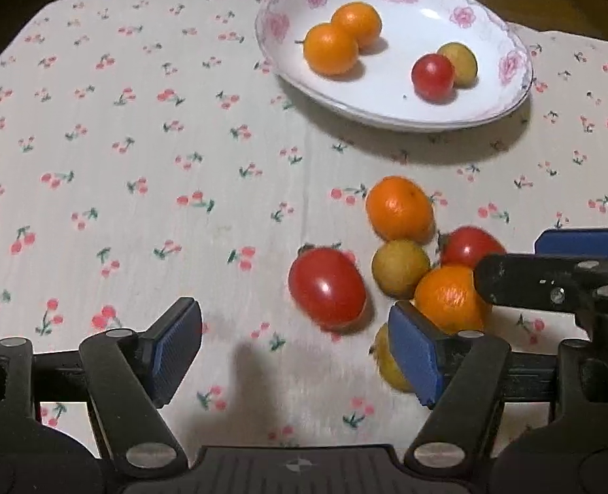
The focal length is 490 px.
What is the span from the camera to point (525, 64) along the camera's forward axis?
28.4 centimetres

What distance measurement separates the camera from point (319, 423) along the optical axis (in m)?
0.191

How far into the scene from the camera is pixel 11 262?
8.40 inches

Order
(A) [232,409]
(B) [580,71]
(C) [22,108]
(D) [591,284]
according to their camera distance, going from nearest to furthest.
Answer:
(D) [591,284]
(A) [232,409]
(C) [22,108]
(B) [580,71]

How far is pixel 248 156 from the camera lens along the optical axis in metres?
0.268

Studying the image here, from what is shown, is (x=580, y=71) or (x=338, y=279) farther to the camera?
(x=580, y=71)

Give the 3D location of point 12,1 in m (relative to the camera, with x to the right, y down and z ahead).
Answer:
(-0.301, -0.244, 0.388)

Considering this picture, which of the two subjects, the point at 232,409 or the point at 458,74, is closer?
the point at 232,409

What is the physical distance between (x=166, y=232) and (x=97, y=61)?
16.3 centimetres

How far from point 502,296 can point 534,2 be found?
3.573 feet

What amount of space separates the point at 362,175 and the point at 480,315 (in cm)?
10.7

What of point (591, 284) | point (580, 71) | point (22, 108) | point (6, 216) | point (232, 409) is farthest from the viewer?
point (580, 71)

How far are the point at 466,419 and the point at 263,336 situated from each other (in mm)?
146

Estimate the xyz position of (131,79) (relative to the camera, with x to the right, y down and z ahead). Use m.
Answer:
(-0.116, -0.110, 0.298)

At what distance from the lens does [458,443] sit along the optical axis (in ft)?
0.215

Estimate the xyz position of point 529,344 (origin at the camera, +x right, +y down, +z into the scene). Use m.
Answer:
(0.108, 0.049, 0.215)

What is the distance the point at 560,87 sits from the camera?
328mm

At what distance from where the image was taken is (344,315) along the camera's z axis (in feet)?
0.651

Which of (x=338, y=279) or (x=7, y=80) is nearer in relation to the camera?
(x=338, y=279)

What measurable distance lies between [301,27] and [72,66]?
0.168m

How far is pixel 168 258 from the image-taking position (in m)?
0.226

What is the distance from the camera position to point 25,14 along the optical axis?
419 millimetres

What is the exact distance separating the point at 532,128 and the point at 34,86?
0.345 meters
